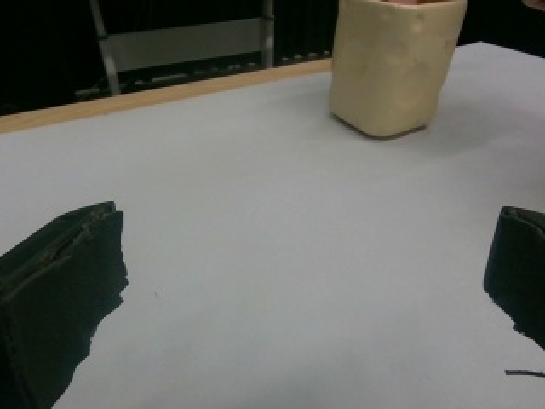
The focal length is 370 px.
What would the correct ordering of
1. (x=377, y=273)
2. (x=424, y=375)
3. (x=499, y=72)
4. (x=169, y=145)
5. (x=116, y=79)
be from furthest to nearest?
(x=116, y=79)
(x=499, y=72)
(x=169, y=145)
(x=377, y=273)
(x=424, y=375)

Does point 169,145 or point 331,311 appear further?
point 169,145

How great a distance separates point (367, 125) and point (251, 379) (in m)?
0.244

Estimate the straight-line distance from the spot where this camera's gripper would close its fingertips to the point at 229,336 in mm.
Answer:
92

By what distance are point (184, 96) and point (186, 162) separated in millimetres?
191

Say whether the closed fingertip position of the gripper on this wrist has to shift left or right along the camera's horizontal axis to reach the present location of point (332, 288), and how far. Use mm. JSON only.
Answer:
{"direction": "right", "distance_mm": 25}

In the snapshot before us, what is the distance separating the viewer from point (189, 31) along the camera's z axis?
1.623m

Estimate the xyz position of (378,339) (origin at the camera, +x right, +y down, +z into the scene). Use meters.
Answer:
(0.052, 0.066, 0.179)

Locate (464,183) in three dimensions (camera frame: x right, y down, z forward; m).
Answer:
(0.148, -0.016, 0.286)

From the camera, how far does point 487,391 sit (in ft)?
0.527

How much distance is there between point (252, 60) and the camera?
201.1 centimetres

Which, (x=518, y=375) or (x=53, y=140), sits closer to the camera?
(x=518, y=375)

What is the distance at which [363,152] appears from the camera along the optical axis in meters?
0.321

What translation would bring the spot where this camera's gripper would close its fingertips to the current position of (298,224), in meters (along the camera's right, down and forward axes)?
(0.009, 0.005, 0.132)

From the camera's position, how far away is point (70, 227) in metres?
0.073

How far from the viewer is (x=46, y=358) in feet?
0.201

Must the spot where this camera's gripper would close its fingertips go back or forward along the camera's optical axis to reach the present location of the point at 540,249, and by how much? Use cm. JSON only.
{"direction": "back", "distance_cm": 4.1}

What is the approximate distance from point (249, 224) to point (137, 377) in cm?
11.3

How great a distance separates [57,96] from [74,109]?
1344mm

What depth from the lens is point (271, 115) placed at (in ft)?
1.241

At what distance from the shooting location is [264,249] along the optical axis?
8.90 inches

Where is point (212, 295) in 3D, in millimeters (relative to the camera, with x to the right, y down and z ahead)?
(-33, 49, 198)

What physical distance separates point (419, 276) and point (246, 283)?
0.325 feet

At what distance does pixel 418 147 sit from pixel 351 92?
7.7 cm

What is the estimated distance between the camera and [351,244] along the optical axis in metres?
0.231

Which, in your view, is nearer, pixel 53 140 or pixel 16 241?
pixel 16 241

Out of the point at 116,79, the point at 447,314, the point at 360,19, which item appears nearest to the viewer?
the point at 447,314
